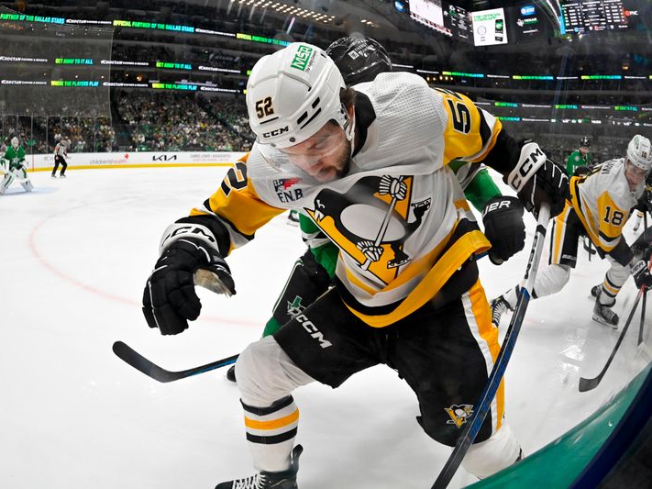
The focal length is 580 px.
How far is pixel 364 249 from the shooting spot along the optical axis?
1.30 metres

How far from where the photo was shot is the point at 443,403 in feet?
4.19

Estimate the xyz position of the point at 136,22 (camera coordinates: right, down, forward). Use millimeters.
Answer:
(-4974, -5821, 15284)

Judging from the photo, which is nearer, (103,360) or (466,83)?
(466,83)

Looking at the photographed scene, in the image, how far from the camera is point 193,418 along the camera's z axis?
1983 mm

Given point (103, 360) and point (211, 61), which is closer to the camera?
point (103, 360)

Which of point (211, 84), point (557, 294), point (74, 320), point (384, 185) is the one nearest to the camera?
point (557, 294)

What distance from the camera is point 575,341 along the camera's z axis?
2.72 ft

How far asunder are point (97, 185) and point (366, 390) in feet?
28.3

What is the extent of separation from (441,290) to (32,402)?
5.11ft

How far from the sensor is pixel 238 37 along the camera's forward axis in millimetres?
6424

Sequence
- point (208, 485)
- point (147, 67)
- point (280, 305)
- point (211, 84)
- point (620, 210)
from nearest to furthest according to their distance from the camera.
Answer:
point (620, 210) → point (208, 485) → point (280, 305) → point (211, 84) → point (147, 67)

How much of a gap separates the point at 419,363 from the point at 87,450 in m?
1.09

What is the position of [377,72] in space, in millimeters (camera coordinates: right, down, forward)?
(161, -540, 1805)

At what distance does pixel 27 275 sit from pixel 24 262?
1.38 ft

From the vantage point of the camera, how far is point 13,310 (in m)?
3.08

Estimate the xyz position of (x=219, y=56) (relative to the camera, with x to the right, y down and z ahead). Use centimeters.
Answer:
(-226, -401, 1237)

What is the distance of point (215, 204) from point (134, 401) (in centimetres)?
101

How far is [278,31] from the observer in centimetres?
287

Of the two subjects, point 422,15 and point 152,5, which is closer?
point 422,15

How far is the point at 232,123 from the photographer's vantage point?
46.5 ft

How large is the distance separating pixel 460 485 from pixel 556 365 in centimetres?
54

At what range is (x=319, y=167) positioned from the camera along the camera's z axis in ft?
3.91
